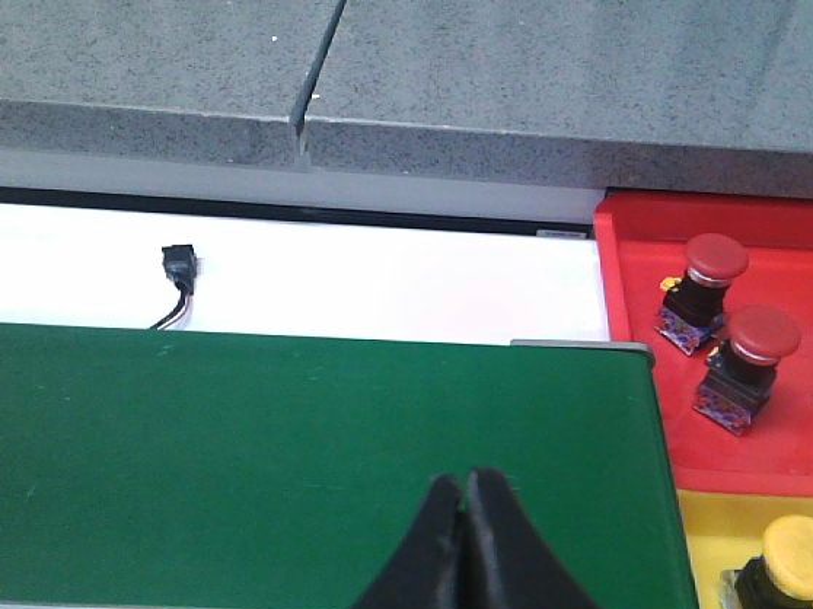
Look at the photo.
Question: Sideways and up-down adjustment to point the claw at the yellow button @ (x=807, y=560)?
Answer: Right: 14.1 cm, then down: 12.5 cm.

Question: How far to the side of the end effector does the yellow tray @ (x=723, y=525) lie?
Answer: Right: 13.6 cm.

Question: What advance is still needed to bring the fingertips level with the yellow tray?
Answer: 23.0 cm.

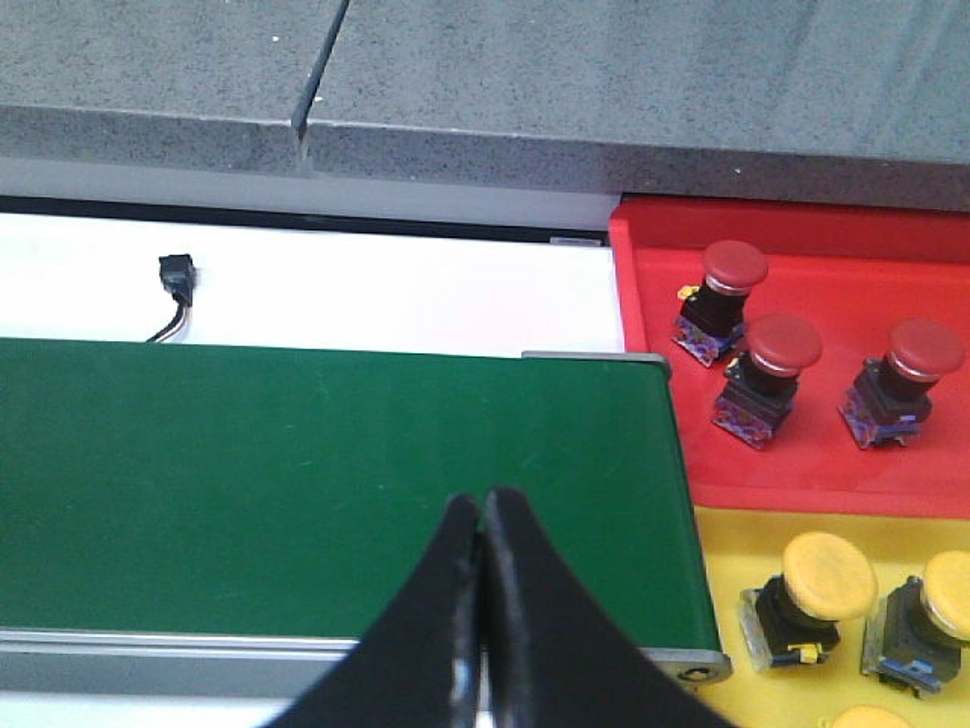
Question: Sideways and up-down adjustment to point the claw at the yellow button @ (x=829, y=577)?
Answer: Right: 13.8 cm, then down: 12.4 cm.

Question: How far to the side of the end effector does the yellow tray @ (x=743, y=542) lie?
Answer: Right: 13.2 cm.

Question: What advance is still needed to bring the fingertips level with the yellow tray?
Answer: 23.2 cm.

